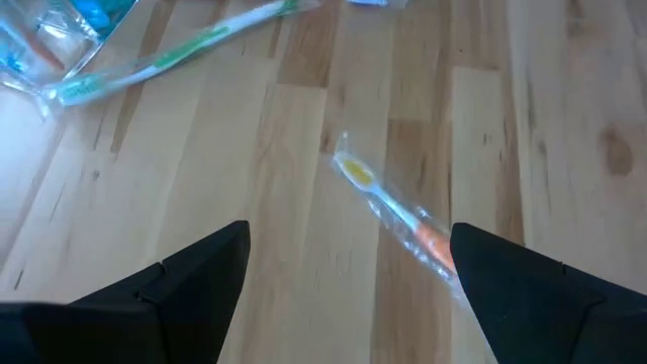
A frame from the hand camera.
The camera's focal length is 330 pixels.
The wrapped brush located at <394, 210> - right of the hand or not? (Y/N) Y
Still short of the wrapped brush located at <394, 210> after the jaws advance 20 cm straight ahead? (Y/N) N
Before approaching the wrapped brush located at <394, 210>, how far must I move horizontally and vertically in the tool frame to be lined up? right by 3.2 cm; down by 2.9 cm
